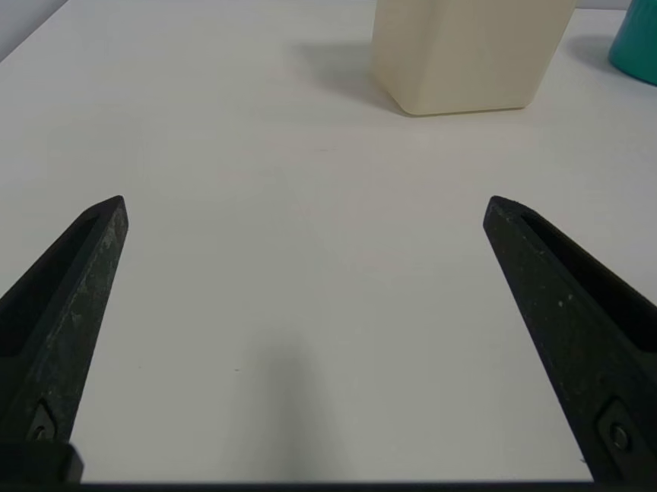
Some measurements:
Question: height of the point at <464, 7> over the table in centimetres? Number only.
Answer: 8.0

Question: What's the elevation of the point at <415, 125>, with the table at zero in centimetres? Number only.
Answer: 0.0

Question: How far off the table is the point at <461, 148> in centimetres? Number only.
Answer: 0.0

